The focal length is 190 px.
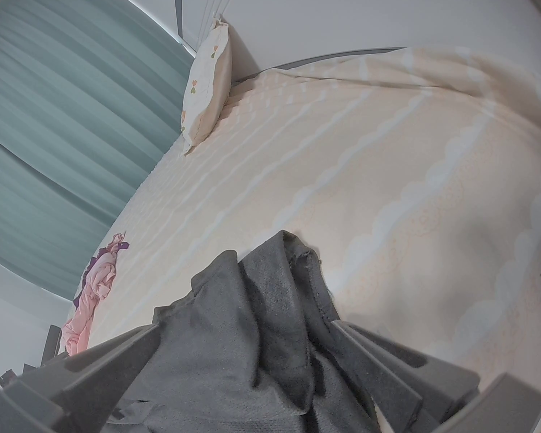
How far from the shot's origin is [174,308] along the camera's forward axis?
0.547 ft

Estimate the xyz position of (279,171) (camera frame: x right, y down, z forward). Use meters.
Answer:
(0.011, -0.054, 0.224)

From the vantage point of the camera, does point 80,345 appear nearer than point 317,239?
No

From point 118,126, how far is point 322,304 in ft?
5.660

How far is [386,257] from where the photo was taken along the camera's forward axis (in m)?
0.105

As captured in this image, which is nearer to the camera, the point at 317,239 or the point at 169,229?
the point at 317,239

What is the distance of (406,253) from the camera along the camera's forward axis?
0.099 meters

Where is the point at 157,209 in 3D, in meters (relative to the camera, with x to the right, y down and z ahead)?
(-0.305, -0.022, 0.453)

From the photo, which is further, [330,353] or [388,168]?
[388,168]

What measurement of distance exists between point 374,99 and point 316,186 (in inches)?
5.99

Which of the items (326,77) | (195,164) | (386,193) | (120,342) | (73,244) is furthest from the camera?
(73,244)

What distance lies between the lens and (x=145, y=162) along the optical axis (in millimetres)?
1336

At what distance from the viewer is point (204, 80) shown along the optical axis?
0.477m

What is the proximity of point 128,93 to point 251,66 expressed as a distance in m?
1.154

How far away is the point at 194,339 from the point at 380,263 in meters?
0.146

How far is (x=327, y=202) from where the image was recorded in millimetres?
158

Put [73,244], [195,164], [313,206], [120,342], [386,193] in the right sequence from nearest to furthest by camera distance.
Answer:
[120,342], [386,193], [313,206], [195,164], [73,244]

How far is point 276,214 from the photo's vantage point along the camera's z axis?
184 millimetres

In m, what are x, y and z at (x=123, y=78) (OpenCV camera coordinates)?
(-1.018, -1.056, 0.943)

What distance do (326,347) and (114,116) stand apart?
1.753m

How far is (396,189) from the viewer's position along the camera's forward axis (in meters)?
0.126

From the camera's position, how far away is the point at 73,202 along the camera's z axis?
3.764 ft

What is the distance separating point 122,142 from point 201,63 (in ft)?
3.916
